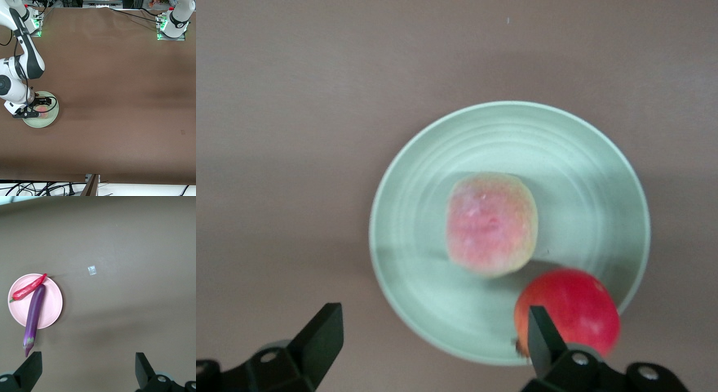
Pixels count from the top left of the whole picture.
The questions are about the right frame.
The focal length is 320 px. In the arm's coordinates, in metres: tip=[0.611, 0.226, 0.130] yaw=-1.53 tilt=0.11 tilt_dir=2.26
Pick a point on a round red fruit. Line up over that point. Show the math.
Round red fruit: at (567, 315)
Where the gripper would land: (450, 264)
Gap right in the picture ≈ 0.081 m
Gap up in the picture ≈ -0.031 m
Picture right, in the arm's axes = (cos(yaw), sin(yaw)) = (cos(-1.53), sin(-1.53)) = (0.041, -0.999)
Picture up, in the arm's axes = (-sin(yaw), cos(yaw)) = (0.999, 0.041)
Move = gap right × picture right + gap up × picture up = 0.081 × (0.041, -0.999) + (-0.031) × (0.999, 0.041) = (-0.028, -0.082) m
New position = tip + move = (0.611, 0.226) + (-0.028, -0.082) = (0.583, 0.144) m
Distance to move = √((-0.028)² + (-0.082)²) = 0.087 m
Lined up before the move (within 0.02 m)? 0.087 ≥ 0.02, so no
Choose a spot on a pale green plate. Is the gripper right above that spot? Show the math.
Pale green plate: at (579, 180)
Where the gripper would land: (450, 264)
Gap right in the picture ≈ 0.103 m
Gap up in the picture ≈ 0.054 m
Picture right, in the arm's axes = (cos(yaw), sin(yaw)) = (cos(-1.53), sin(-1.53)) = (0.041, -0.999)
Picture up, in the arm's axes = (-sin(yaw), cos(yaw)) = (0.999, 0.041)
Move = gap right × picture right + gap up × picture up = 0.103 × (0.041, -0.999) + 0.054 × (0.999, 0.041) = (0.058, -0.101) m
New position = tip + move = (0.611, 0.226) + (0.058, -0.101) = (0.669, 0.125) m
Distance to move = √(0.058² + (-0.101)²) = 0.116 m
Lined up (within 0.02 m)? 0.116 ≥ 0.02, so no
